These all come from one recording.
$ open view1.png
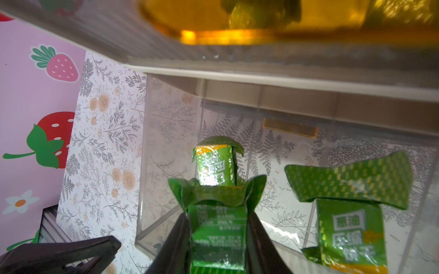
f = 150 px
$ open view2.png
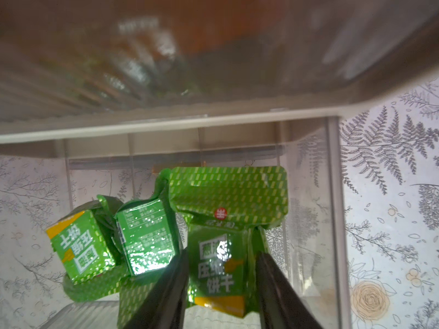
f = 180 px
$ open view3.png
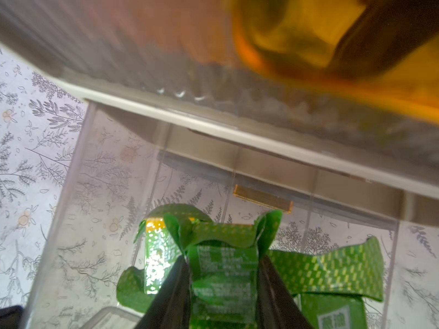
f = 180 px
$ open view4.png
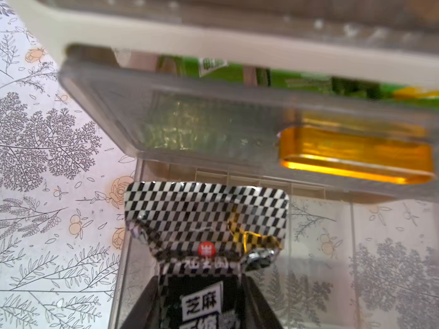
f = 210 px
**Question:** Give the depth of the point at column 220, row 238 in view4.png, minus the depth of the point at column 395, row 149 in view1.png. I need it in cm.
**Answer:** -7.8 cm

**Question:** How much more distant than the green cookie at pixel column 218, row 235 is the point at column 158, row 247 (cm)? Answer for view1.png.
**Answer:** about 8.9 cm

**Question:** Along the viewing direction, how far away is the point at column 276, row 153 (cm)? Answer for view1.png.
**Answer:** about 21.1 cm

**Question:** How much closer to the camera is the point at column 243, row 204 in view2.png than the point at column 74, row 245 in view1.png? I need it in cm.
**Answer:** 4.0 cm

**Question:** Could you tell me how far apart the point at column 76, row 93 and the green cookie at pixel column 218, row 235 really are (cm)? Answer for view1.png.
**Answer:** about 58.0 cm

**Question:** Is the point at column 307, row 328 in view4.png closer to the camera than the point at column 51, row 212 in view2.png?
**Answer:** yes

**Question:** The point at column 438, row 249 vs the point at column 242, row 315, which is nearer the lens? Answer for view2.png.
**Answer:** the point at column 242, row 315

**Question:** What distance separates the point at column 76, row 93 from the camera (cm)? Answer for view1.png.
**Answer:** about 45.3 cm

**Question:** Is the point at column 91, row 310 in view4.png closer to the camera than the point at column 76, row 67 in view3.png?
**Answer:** no

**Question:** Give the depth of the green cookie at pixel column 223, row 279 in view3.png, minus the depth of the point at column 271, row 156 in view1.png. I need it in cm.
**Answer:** -13.6 cm

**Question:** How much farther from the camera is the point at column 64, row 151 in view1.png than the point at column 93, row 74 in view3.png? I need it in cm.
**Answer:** 40.9 cm

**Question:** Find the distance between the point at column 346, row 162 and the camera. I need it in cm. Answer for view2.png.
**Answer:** about 21.0 cm

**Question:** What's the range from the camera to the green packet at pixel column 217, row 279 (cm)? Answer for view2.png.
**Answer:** about 9.1 cm

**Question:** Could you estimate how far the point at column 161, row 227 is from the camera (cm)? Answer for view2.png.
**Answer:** about 11.4 cm

